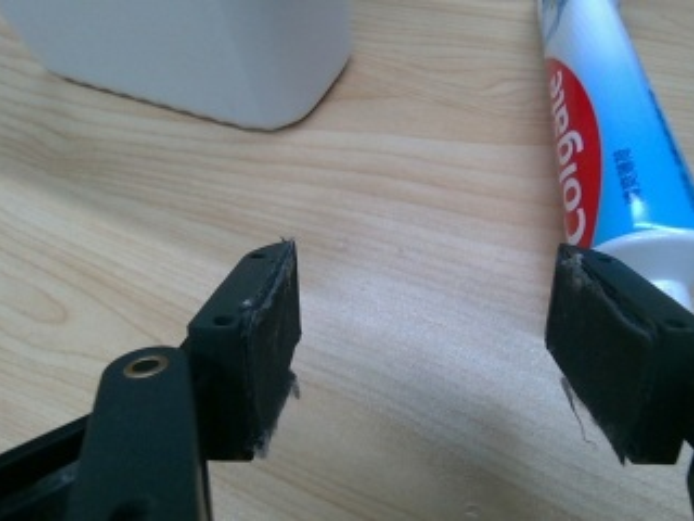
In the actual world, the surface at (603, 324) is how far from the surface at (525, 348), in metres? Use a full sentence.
The straight-line distance between the surface at (603, 324) and the surface at (525, 348) is 0.060 m.
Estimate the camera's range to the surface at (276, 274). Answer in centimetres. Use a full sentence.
The surface at (276, 274) sits 8.9 cm from the camera.
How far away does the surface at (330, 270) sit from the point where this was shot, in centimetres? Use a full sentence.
The distance between the lens and the surface at (330, 270) is 15.6 cm.
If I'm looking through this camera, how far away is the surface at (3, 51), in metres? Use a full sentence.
The camera sees the surface at (3, 51) at a depth of 0.248 m.
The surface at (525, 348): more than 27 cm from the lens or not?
no
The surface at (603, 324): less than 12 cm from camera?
yes
